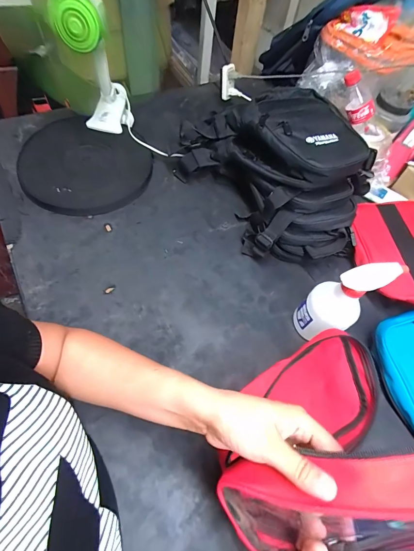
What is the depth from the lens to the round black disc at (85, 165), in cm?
64.4
